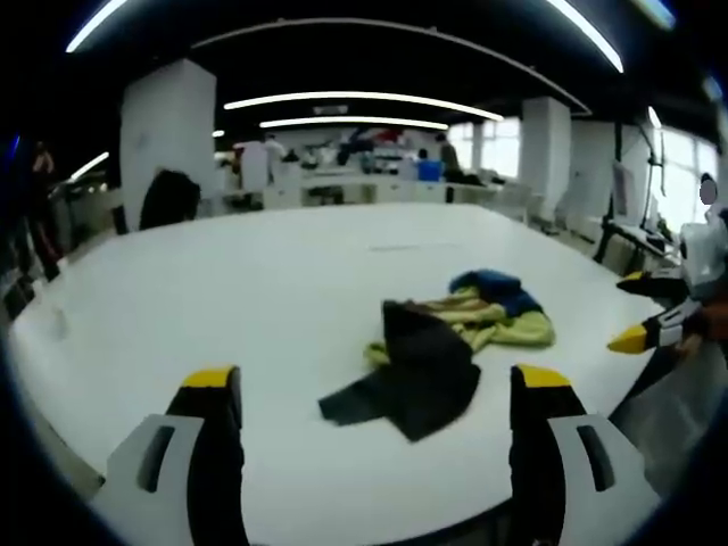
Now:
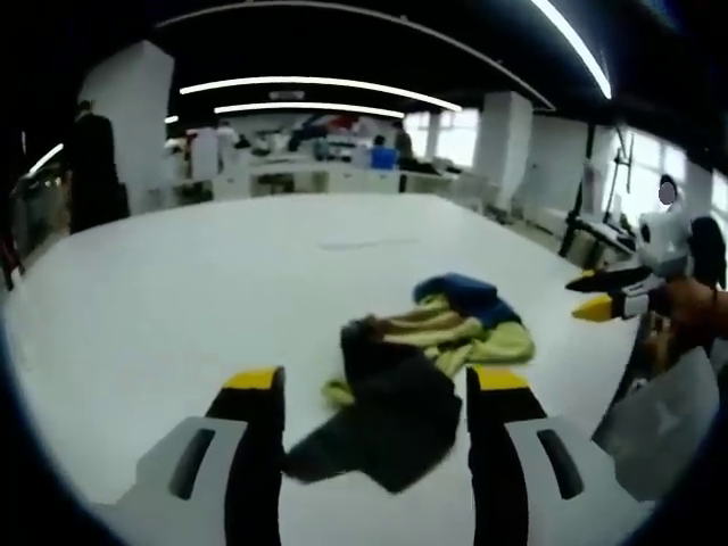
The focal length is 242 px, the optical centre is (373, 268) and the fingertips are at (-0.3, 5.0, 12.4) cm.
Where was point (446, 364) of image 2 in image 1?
[470, 339]
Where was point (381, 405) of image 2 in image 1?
[412, 367]
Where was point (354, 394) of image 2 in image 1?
[390, 355]
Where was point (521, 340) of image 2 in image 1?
[541, 326]
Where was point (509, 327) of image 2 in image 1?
[531, 315]
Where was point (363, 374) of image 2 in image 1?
[398, 337]
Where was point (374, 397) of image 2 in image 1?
[408, 359]
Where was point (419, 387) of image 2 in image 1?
[443, 354]
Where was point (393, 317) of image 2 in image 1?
[428, 302]
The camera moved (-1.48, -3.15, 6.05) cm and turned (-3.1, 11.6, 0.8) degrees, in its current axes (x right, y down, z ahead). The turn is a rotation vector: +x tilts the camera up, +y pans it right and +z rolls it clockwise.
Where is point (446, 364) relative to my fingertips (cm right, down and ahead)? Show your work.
Same point in image 1: (470, 339)
Lens distortion: small
Without the rotation = (470, 339) rotated by (3.1, -11.6, -0.8) degrees = (417, 320)
Parallax in y = 320 - 364 = -44 px
Pixels from centre = 320 - 268 = 52 px
Depth = (focal length · move down - pixels from centre · move ahead) / parallax = (242 · (-3.15) - 52 · 6.05) / (-44) = (-762.3 - 314.6) / (-44) = -1076.9 / (-44) = 24.5 cm
Right of the camera ≈ 8.1 cm
Down from the camera ≈ 10.7 cm
Offset = (right, down, depth) - fingertips = (8.1, 10.7, 24.5) - (-0.3, 5.0, 12.4) = (8.4, 5.7, 12.1) cm
Would closing now pinch that exact spot? no
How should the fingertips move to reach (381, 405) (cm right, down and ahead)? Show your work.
Same point in image 1: (412, 367)
Lens distortion: too large to triangulate
Estimated depth ≈ 18.6 cm
Right of the camera ≈ 0.7 cm
Down from the camera ≈ 11.9 cm
Offset = (right, down, depth) - fingertips = (0.7, 11.9, 18.6) - (-0.3, 5.0, 12.4) = (1.0, 6.9, 6.2) cm
Would closing now pinch that exact spot? no
